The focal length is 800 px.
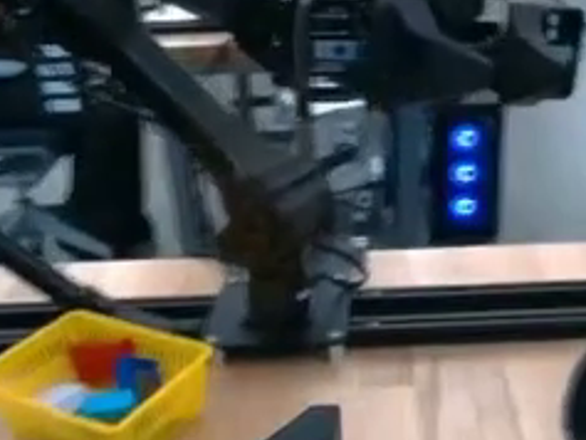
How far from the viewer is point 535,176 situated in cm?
318.0

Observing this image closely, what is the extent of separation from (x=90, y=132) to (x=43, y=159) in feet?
0.480

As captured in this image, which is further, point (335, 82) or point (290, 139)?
point (290, 139)

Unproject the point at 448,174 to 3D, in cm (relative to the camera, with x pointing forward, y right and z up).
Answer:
(256.6, 50.6, 14.6)

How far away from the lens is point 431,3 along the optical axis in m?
0.455

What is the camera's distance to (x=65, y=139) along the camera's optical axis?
214.8 cm

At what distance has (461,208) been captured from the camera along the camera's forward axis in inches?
102.48

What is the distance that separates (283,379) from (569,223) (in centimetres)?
230.2

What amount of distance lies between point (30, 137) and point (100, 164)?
175 millimetres

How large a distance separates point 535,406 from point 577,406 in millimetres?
206

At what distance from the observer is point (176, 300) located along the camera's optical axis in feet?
2.619

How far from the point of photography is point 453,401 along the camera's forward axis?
629mm

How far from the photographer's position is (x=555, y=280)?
29.67 inches

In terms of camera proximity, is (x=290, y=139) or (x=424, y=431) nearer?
(x=424, y=431)

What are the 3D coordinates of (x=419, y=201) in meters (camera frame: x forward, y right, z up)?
(2.508, 0.401, 0.056)

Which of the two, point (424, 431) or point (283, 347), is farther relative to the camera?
point (283, 347)

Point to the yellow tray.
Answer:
(100, 386)

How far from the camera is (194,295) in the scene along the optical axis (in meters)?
0.804
